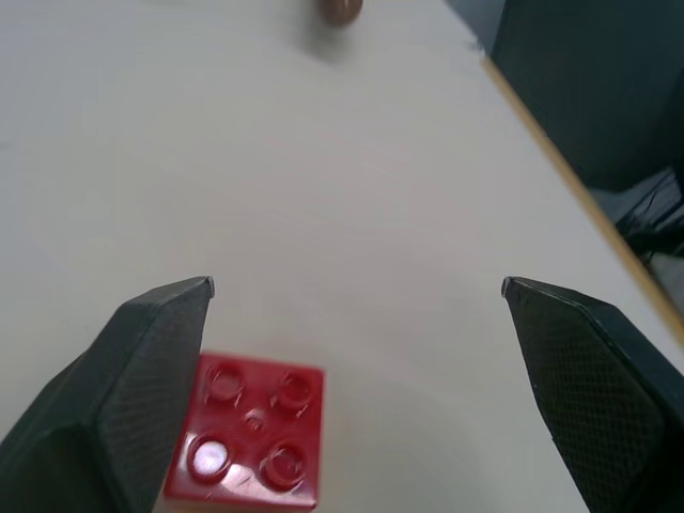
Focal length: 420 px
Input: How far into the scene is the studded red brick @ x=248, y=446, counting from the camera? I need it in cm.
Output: about 9.3cm
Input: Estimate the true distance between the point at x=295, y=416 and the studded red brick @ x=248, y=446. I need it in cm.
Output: about 1.3cm
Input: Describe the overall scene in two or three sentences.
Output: Two dark, textured gripper fingers reach in from the left and right over a pale tabletop. A shiny red toy brick with four studs sits near the left finger, and part of a brown rounded object shows at the top. Past the table's wood-coloured edge on the right is a dark area with some cables.
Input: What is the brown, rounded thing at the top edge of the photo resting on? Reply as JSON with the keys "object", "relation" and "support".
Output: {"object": "brown rounded thing", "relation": "on", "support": "white table"}
